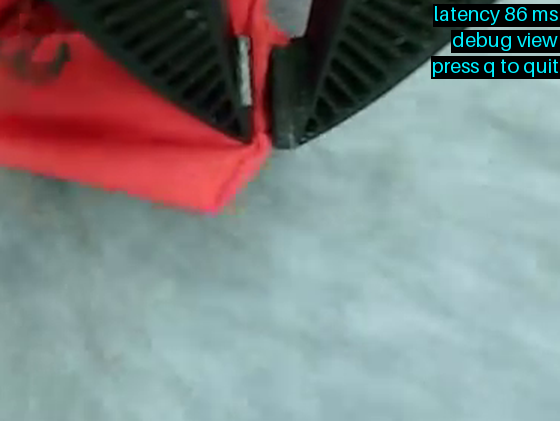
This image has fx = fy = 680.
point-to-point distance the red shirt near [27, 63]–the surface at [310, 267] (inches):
3
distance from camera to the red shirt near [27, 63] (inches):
5
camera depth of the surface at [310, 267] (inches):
6
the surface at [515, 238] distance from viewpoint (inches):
5
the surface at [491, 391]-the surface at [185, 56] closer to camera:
surface at [185, 56]
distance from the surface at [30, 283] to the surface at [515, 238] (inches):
4
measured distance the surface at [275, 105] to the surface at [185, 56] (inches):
1
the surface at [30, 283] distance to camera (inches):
6
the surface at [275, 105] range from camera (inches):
5
